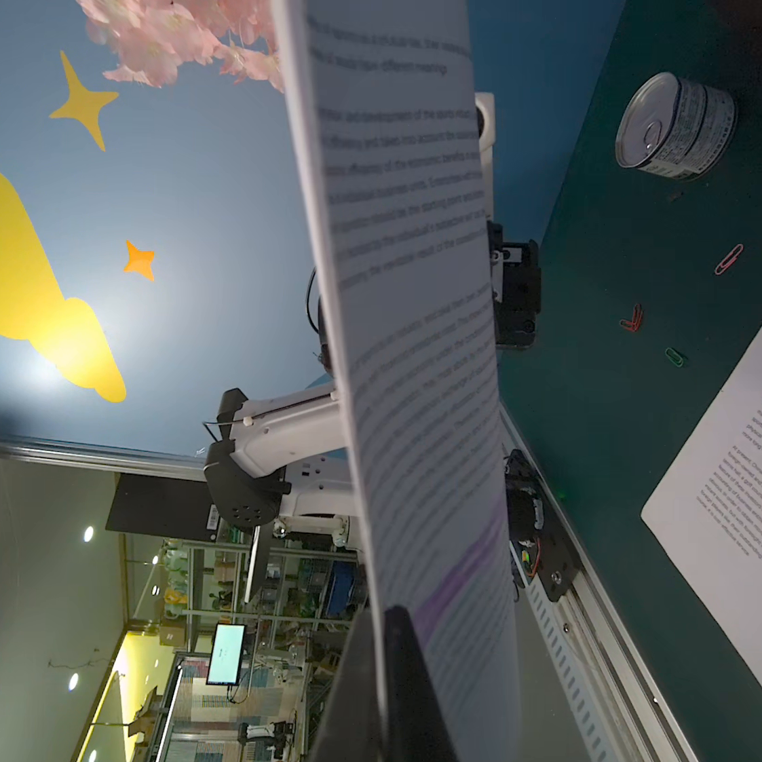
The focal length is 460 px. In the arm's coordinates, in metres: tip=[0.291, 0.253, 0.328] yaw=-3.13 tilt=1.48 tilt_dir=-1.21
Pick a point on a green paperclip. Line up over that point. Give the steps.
Green paperclip: at (675, 357)
Going straight down, the gripper lands at: (451, 648)
Offset right in the picture ≈ -0.120 m (measured parallel to the ground, though from here the point appears right of the landing spot)
Offset up in the picture ≈ 0.283 m
Picture right, in the arm's axes = (cos(yaw), sin(yaw)) = (cos(-3.13), sin(-3.13)) = (-1.000, -0.012)
Picture up, in the arm's axes = (-sin(yaw), cos(yaw)) = (0.012, -1.000)
Move = offset right × picture right + offset up × picture up = -0.120 × (-1.000, -0.012) + 0.283 × (0.012, -1.000) = (0.123, -0.282) m
Goal = tip + move = (0.291, 0.253) + (0.123, -0.282) = (0.414, -0.029) m
Distance to move = √(0.123² + (-0.282)²) = 0.308 m
Lined up to begin with (within 0.02 m)? 0.308 ≥ 0.02, so no
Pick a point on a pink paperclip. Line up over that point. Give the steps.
Pink paperclip: at (728, 260)
Going straight down, the gripper lands at: (451, 648)
Offset right in the picture ≈ -0.035 m (measured parallel to the ground, though from here the point appears right of the landing spot)
Offset up in the picture ≈ 0.309 m
Picture right, in the arm's axes = (cos(yaw), sin(yaw)) = (cos(-3.13), sin(-3.13)) = (-1.000, -0.012)
Picture up, in the arm's axes = (-sin(yaw), cos(yaw)) = (0.012, -1.000)
Move = offset right × picture right + offset up × picture up = -0.035 × (-1.000, -0.012) + 0.309 × (0.012, -1.000) = (0.039, -0.309) m
Goal = tip + move = (0.291, 0.253) + (0.039, -0.309) = (0.330, -0.056) m
Distance to move = √(0.039² + (-0.309)²) = 0.311 m
Lined up to begin with (within 0.02 m)? 0.311 ≥ 0.02, so no
